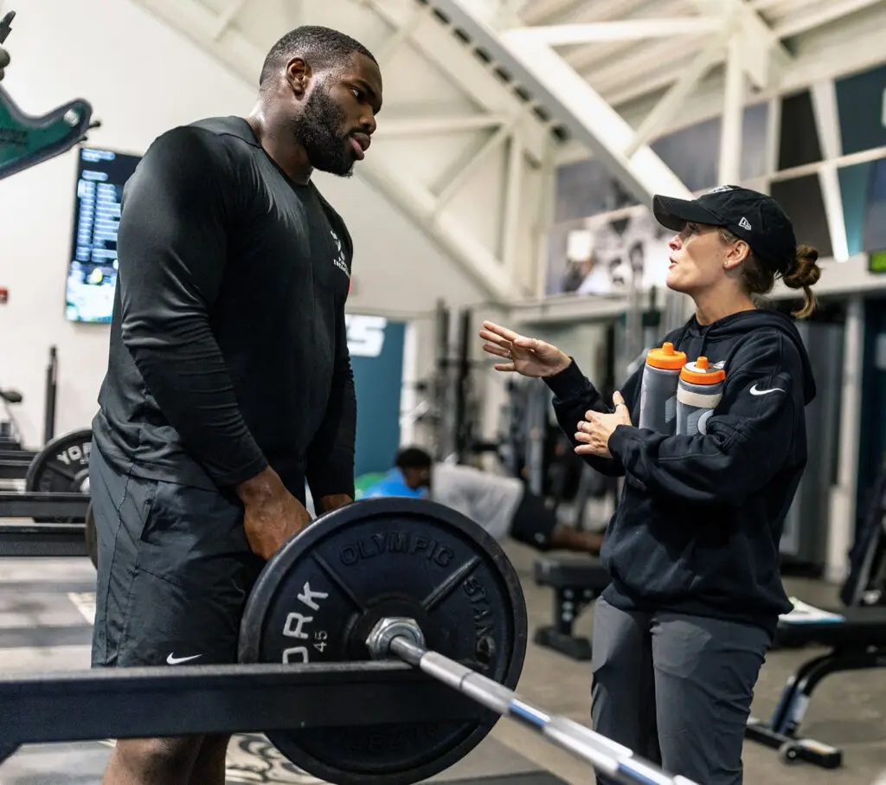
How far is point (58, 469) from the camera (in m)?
3.795
